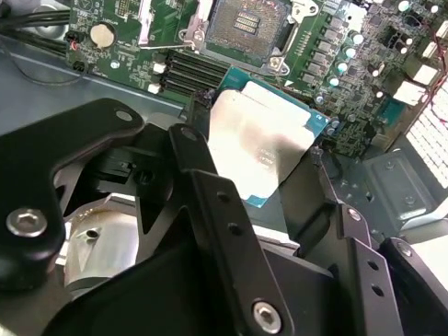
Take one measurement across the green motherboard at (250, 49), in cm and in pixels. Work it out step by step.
True size ≈ 30.8 cm
Edges: (68, 49), (425, 49)
Size in pixels = 425 - 68 = 357 px
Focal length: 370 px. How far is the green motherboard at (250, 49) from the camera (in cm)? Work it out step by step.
Distance from the camera = focal length · true size / size in pixels = 370 · 30.8 / 357 = 31.9 cm
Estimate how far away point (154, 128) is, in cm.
11.6
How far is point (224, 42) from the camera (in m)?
0.313
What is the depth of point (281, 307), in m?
0.066
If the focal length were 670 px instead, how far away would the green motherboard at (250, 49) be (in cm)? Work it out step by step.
Distance from the camera = focal length · true size / size in pixels = 670 · 30.8 / 357 = 57.8 cm
